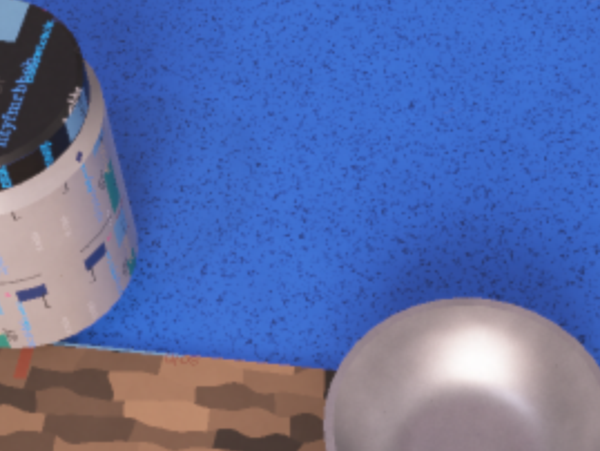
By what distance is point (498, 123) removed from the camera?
564 mm

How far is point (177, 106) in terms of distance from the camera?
0.576 meters

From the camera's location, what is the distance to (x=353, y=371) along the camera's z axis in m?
0.471

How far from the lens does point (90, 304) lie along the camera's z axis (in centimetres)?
50.1

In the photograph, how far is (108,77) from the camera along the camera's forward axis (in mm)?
587
